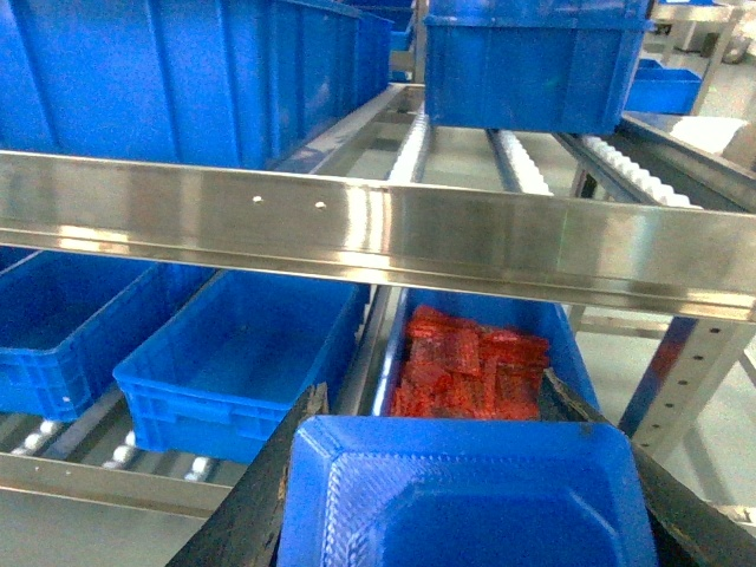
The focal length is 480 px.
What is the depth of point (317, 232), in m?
0.441
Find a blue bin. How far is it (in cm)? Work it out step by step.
Position in the image: (397, 493)
Edge pixels: (288, 491), (640, 491)
Size in pixels = 640 - 288 = 352 px
Real size ≈ 4.7 cm
Distance from the camera = focal length · real size / size in pixels = 480 · 4.7 / 352 = 6.4 cm
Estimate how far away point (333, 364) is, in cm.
89.8
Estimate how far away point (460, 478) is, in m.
0.061
